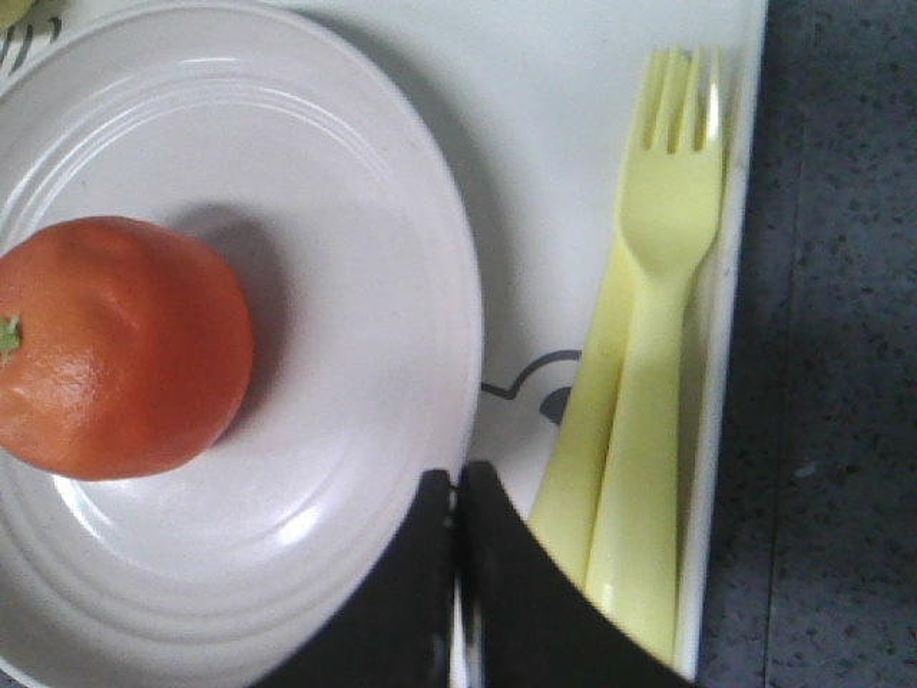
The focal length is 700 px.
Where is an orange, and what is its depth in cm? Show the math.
Location: (129, 343)
Edge pixels: (126, 218), (126, 476)
Size in the image = 476 - 218 = 258 px
Actual size ~ 6.3 cm
Distance = focal length * actual size / size in the image = 700 * 6.3 / 258 = 17.1 cm
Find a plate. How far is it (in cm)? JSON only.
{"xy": [227, 122], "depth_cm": 22.4}
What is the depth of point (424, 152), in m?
0.199
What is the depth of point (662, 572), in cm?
16.5
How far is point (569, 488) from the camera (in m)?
0.176
